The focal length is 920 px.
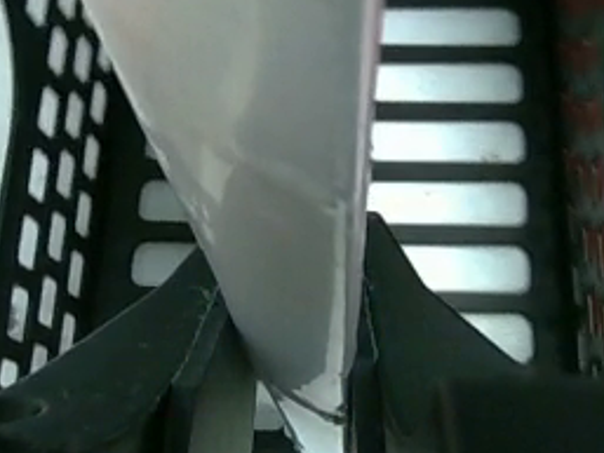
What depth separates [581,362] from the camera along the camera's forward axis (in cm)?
29.6

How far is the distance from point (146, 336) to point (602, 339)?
8.40 inches

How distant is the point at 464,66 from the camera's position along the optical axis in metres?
0.33

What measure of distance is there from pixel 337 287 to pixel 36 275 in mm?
221

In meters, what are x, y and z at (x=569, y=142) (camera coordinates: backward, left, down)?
(-0.315, -0.093, -0.029)

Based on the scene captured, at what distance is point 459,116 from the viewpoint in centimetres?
33.0

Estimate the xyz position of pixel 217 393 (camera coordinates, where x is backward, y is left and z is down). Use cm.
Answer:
(-9.2, 0.8, 1.6)

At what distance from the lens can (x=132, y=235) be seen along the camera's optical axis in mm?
335

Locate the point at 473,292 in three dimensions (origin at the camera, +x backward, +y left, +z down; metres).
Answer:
(-0.311, -0.058, 0.022)

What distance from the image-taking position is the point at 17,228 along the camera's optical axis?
28.9 cm

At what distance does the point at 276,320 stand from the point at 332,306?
0.42 inches

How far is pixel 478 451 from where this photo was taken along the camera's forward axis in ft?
0.11

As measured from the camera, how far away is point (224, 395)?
3.84 inches

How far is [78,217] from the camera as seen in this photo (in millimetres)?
326

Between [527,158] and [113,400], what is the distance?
0.870ft

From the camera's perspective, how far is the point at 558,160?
0.32m
